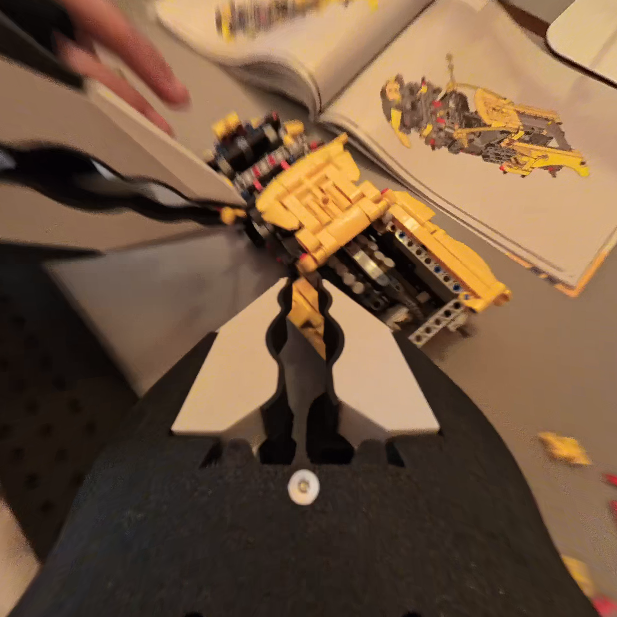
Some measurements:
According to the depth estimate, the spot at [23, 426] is 18.3 centimetres from the camera.
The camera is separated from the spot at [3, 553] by 16.5 centimetres.
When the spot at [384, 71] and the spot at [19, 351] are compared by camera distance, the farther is the spot at [384, 71].
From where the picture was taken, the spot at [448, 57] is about 23.6 centimetres away.
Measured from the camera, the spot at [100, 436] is 17.8 centimetres away.
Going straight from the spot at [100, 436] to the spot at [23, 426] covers 5.8 centimetres.
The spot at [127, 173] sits 10.2 centimetres from the camera.
